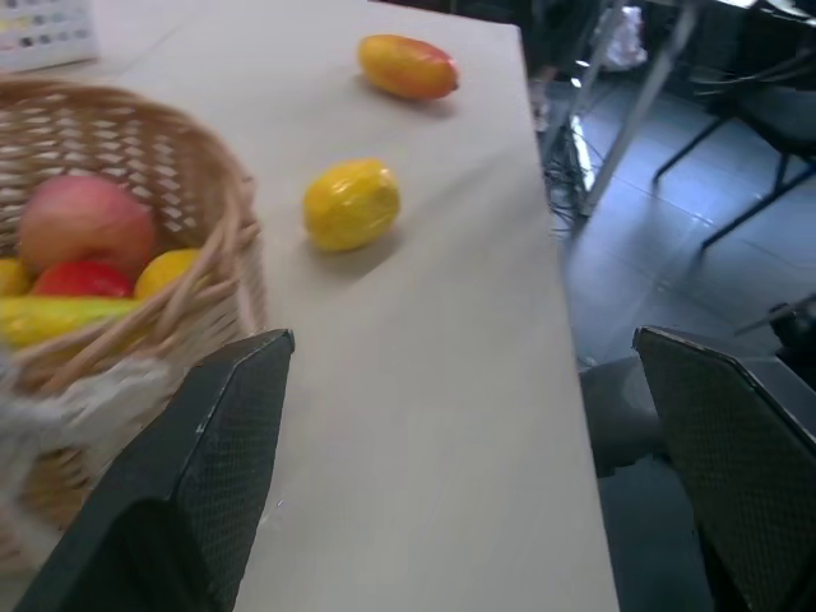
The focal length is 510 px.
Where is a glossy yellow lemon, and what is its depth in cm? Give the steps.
Pixel: (352, 203)
Edges: (305, 220), (397, 189)
Apparent size = √((397 - 305)² + (220 - 189)²) = 97 px
Real size ≈ 6.3 cm
Depth = focal length · real size / apparent size = 510 · 6.3 / 97 = 33.1 cm
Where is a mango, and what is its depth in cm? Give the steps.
Pixel: (406, 66)
Edges: (359, 56), (457, 79)
Apparent size = √((457 - 359)² + (79 - 56)²) = 101 px
Real size ≈ 9.7 cm
Depth = focal length · real size / apparent size = 510 · 9.7 / 101 = 49.0 cm
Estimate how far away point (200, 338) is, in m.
0.150
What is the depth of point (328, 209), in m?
0.313
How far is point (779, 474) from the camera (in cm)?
6.3
